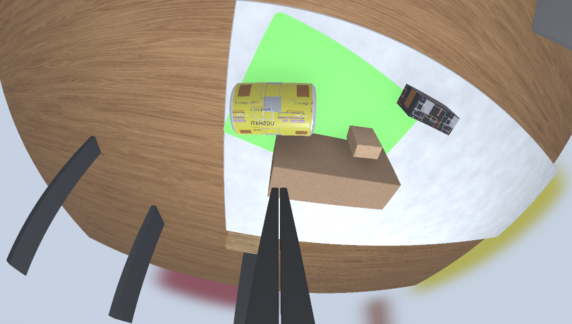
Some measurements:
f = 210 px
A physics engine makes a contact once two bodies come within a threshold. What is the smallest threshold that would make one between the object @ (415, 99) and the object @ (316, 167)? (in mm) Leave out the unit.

91

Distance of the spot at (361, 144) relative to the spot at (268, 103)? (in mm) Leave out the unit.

151

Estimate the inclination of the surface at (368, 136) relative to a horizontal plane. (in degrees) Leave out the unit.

90

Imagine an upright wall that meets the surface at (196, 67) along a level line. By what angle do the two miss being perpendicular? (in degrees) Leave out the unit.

0

